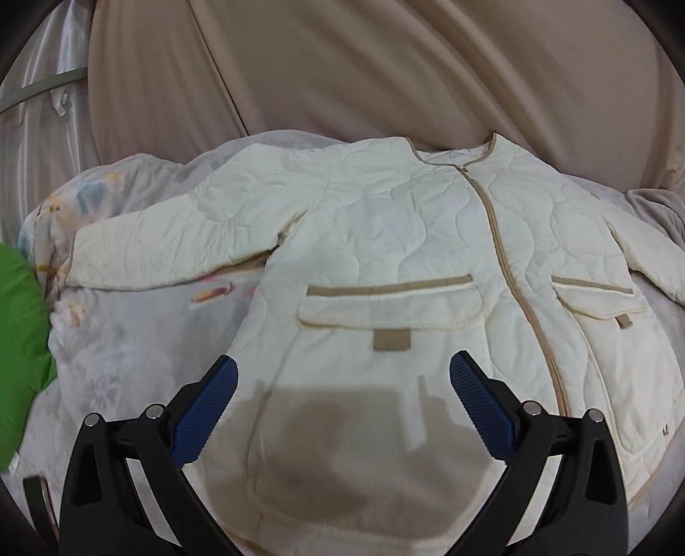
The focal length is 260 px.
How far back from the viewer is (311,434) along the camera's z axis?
0.14 metres

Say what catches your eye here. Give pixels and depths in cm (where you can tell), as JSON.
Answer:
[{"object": "cream quilted jacket", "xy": [385, 239], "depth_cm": 27.3}, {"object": "green cushion", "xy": [21, 342]}, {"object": "beige curtain", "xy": [342, 64], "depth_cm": 32.4}, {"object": "pale floral blanket", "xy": [120, 350], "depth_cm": 20.8}]

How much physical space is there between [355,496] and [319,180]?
346 mm

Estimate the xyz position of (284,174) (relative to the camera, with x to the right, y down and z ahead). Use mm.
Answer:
(-77, -141, 330)

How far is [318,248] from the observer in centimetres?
27.1

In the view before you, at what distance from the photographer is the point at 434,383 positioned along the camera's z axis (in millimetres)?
151

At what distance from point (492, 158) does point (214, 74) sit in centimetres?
53.1

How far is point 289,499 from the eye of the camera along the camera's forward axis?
0.10 m

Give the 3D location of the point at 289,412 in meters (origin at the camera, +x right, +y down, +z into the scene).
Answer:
(-0.032, 0.083, 0.146)

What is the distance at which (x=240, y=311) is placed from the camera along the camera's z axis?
0.814 ft

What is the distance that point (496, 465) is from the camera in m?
0.10

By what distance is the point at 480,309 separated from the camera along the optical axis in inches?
7.93

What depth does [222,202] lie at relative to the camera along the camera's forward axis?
330 millimetres

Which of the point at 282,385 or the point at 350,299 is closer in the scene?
the point at 282,385

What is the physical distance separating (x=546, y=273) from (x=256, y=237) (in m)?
0.33

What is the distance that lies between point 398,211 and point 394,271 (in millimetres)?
94

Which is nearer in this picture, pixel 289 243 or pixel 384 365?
pixel 384 365

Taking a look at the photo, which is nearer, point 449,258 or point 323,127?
point 449,258
